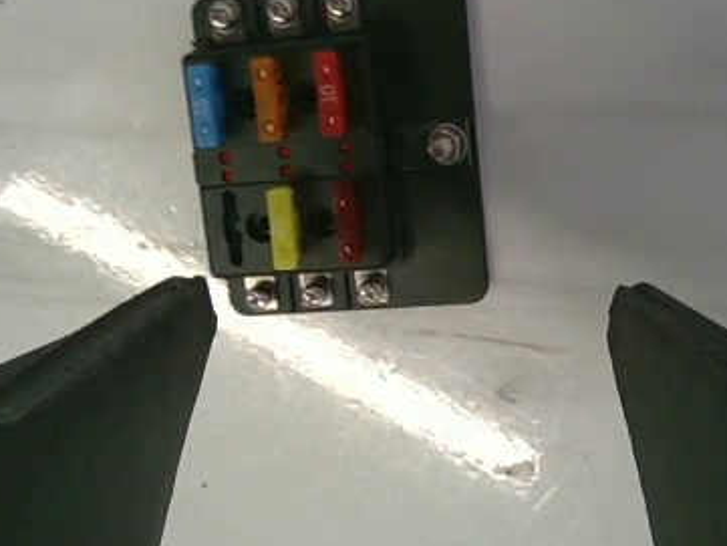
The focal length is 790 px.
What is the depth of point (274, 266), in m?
0.183
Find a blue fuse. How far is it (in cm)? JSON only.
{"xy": [206, 95], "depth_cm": 17.9}
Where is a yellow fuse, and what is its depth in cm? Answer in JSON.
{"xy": [282, 212], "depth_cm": 18.1}
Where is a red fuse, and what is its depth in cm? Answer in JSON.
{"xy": [327, 65], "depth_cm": 17.4}
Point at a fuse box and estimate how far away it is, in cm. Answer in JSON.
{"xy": [331, 111], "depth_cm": 17.6}
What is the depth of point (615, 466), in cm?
21.5
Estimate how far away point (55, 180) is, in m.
0.219
